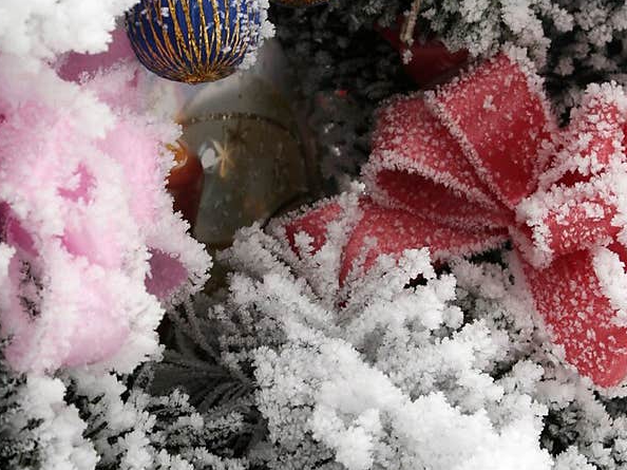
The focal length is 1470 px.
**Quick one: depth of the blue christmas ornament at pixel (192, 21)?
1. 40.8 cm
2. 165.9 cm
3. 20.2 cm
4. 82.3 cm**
1

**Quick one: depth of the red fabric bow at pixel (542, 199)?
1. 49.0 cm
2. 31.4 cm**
1

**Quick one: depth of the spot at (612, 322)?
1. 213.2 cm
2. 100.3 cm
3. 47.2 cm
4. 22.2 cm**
3

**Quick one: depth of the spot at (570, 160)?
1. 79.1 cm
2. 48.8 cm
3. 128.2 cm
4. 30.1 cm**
2

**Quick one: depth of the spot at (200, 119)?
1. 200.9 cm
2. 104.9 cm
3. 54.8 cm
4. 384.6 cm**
3

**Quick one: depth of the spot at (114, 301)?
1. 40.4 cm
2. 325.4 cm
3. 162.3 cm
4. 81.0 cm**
1

